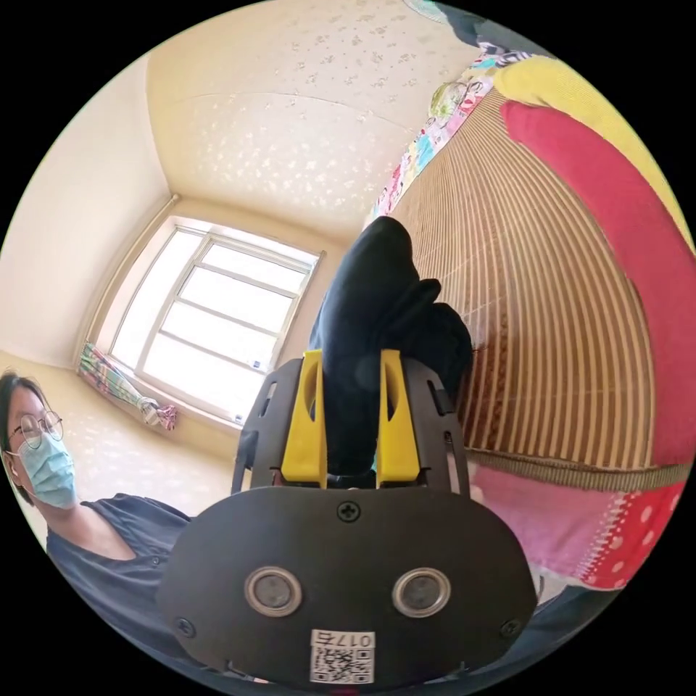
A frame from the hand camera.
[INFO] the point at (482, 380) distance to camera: 0.15 m.
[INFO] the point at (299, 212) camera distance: 1.70 m.
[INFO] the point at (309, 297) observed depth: 1.81 m.
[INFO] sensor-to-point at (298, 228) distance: 1.88 m.
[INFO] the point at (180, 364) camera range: 1.55 m.
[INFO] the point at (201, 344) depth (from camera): 1.65 m.
